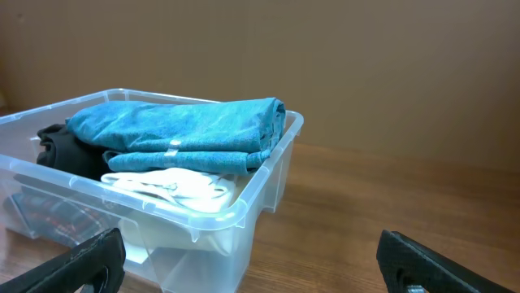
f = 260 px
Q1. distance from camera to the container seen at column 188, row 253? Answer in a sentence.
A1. The container sits about 232 mm away.

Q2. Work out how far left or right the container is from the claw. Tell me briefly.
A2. Something like 61 mm left.

